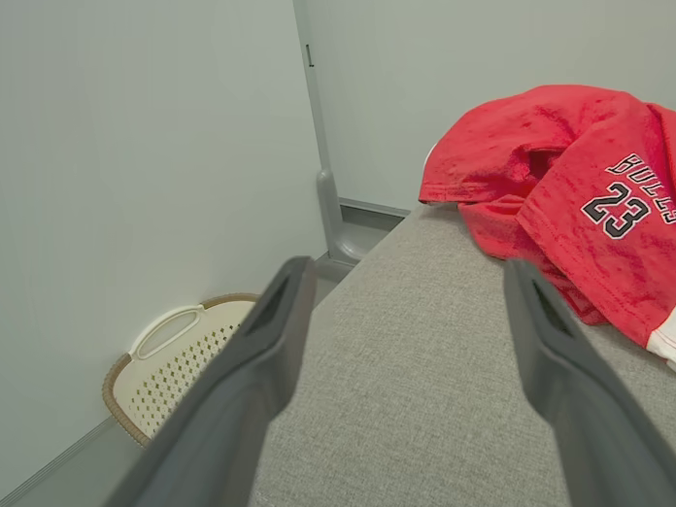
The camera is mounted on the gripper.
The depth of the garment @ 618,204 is 290 millimeters.
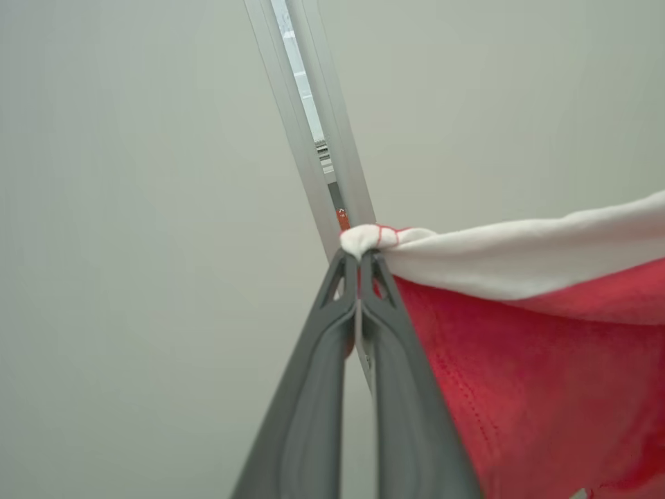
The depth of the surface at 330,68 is 407 millimeters.
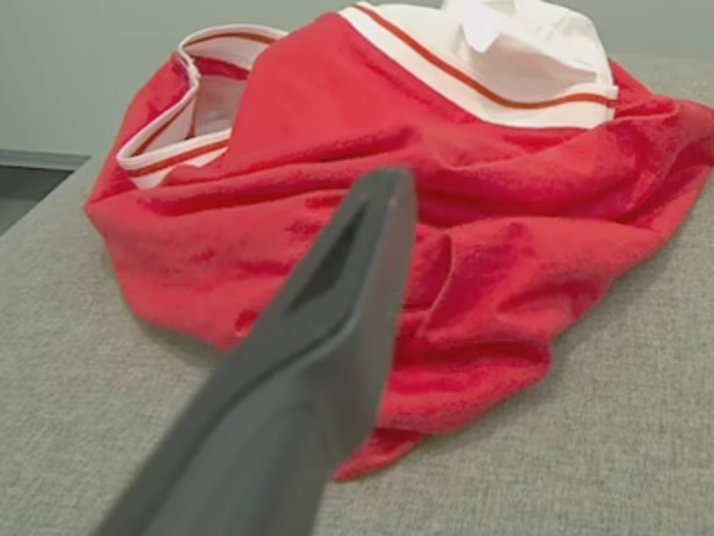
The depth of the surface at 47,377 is 311 millimeters.
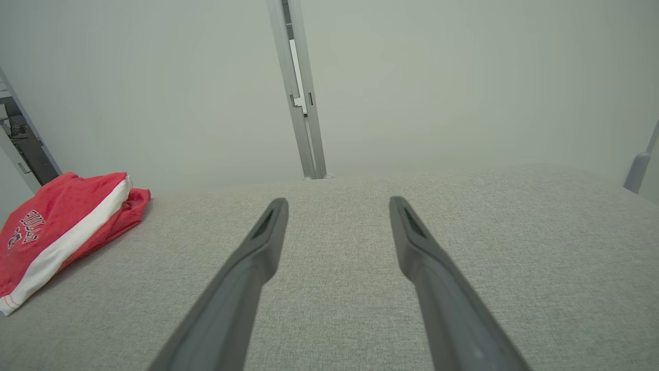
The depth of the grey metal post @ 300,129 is 768 millimeters.
